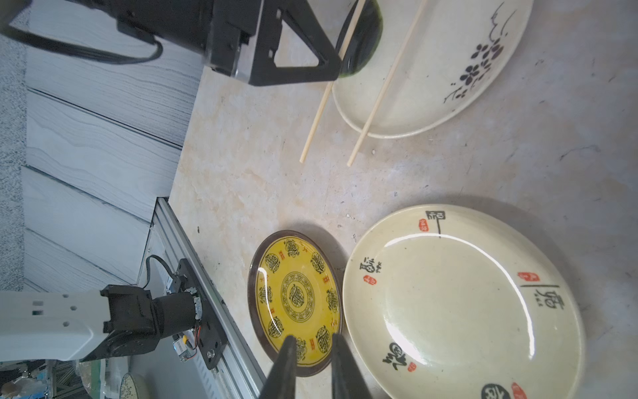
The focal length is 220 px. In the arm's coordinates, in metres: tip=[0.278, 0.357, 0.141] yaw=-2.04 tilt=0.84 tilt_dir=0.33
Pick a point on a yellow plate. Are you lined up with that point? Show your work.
Yellow plate: at (296, 293)
Where the gripper would land if it went straight down: (316, 339)
Gap right in the image ≈ -0.128 m
Gap up in the image ≈ -0.026 m (measured parallel to the ground, though from here the point appears above the landing spot)
Image right, in the arm's axes = (cos(yaw), sin(yaw)) = (cos(-2.04), sin(-2.04)) = (-0.452, -0.892)
Image up, in the arm's axes = (-sin(yaw), cos(yaw)) = (0.892, -0.452)
Move = gap right · image right + gap up · image up = -0.128 · (-0.452, -0.892) + (-0.026) · (0.892, -0.452) = (0.035, 0.126) m
Target = tip + move = (0.278, 0.357) + (0.035, 0.126) = (0.313, 0.483) m
Length of the move = √(0.035² + 0.126²) = 0.131 m
Lined up (within 0.02 m)? 0.131 ≥ 0.02, so no
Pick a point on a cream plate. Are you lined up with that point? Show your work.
Cream plate: at (449, 293)
Where the gripper would land if it went straight down: (316, 339)
Gap right in the image ≈ 0.031 m
Gap up in the image ≈ 0.000 m
Image right, in the arm's axes = (cos(yaw), sin(yaw)) = (cos(-2.04), sin(-2.04)) = (-0.452, -0.892)
Image up, in the arm's axes = (-sin(yaw), cos(yaw)) = (0.892, -0.452)
Move = gap right · image right + gap up · image up = 0.031 · (-0.452, -0.892) + 0.000 · (0.892, -0.452) = (-0.014, -0.028) m
Target = tip + move = (0.278, 0.357) + (-0.014, -0.028) = (0.264, 0.329) m
Length of the move = √((-0.014)² + (-0.028)²) = 0.031 m
Lined up (within 0.02 m)? 0.031 ≥ 0.02, so no
